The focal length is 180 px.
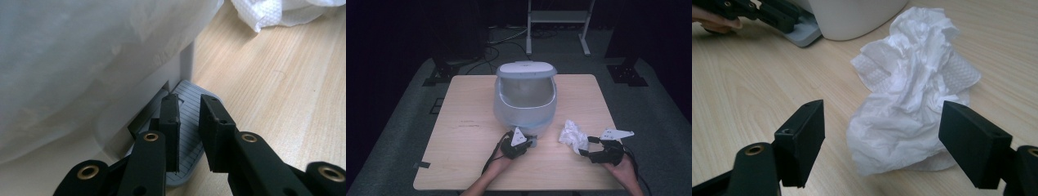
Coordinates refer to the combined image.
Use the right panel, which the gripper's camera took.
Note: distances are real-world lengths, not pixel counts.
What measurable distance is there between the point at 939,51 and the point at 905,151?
3.10 inches

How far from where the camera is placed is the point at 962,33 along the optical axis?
0.762ft

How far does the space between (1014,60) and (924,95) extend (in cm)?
14.4

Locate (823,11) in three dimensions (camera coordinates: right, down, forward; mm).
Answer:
(-47, -100, 204)

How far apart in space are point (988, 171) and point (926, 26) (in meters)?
0.11

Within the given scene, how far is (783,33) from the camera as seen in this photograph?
0.24 meters

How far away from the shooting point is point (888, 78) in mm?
172

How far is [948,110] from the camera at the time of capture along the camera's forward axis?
0.303ft

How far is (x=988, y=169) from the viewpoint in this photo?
0.222 feet

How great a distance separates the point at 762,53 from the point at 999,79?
0.958 feet

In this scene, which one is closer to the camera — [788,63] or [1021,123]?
[1021,123]

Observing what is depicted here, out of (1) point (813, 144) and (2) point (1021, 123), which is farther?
(2) point (1021, 123)

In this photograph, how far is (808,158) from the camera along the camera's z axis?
76mm

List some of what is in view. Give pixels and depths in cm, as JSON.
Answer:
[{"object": "table", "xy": [744, 93], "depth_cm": 20.5}, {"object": "crumpled paper towel", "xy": [912, 101], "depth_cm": 13.1}]

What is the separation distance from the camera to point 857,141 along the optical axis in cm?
13.0

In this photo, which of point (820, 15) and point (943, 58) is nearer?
point (943, 58)

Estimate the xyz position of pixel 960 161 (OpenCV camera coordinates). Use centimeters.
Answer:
(4.4, 2.9, 8.2)

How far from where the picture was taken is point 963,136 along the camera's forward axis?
0.262ft
